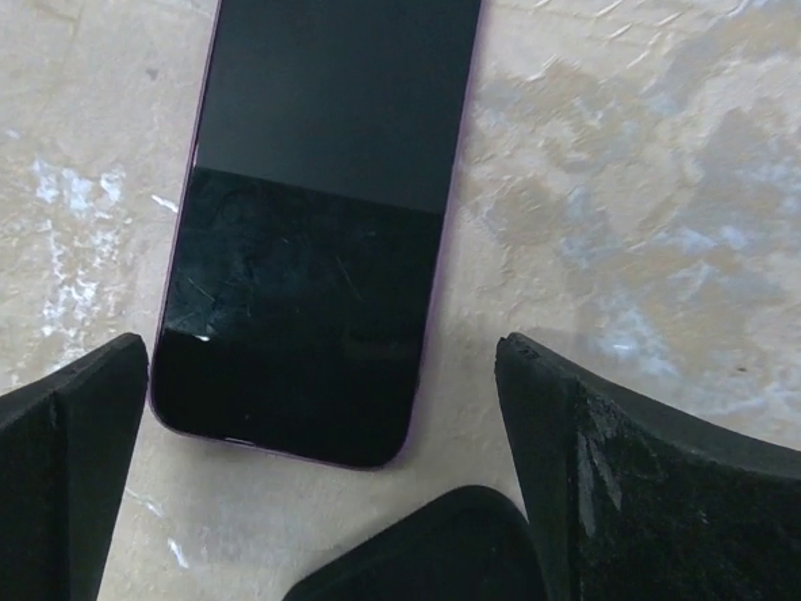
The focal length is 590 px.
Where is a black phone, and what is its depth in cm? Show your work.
Pixel: (314, 198)
Opposite edges: (188, 171), (444, 214)
Apparent size = sqrt((444 - 188)^2 + (214 - 171)^2) = 260 px
Actual size: about 7.1 cm
Depth = focal length * actual size / apparent size = 590 * 7.1 / 260 = 16.1 cm
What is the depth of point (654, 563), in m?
0.079
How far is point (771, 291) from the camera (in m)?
0.153
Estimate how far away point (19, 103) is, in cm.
17.3
